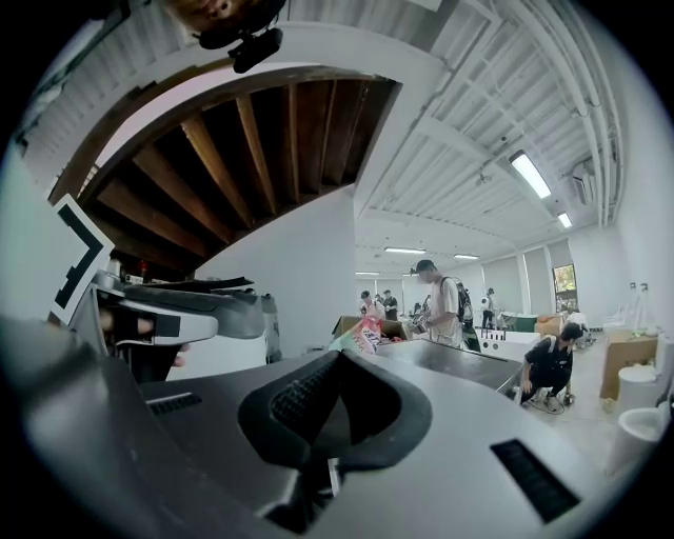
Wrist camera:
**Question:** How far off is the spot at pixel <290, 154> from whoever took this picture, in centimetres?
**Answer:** Estimated at 104 centimetres.

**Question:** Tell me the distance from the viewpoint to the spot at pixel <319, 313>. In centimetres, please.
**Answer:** Approximately 169 centimetres.

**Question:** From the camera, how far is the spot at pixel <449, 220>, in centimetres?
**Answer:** 293 centimetres.

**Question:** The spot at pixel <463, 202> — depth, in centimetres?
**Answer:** Roughly 227 centimetres.

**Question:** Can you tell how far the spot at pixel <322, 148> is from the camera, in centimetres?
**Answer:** It's about 115 centimetres away.

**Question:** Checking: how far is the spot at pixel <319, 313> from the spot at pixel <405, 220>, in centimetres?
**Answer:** Roughly 239 centimetres.

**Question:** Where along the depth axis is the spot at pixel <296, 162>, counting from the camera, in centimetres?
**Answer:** The depth is 120 centimetres.

